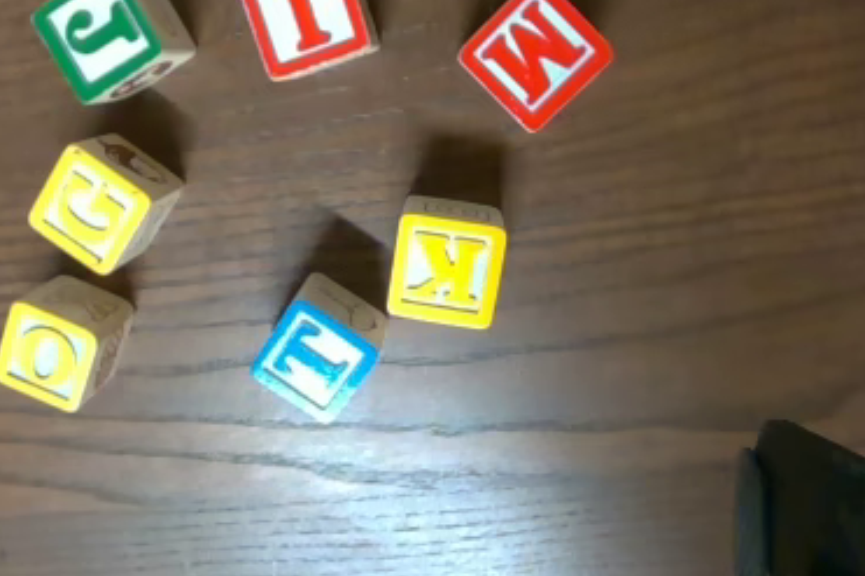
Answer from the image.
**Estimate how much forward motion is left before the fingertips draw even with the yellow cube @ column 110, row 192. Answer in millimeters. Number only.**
135

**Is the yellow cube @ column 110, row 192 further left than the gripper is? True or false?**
True

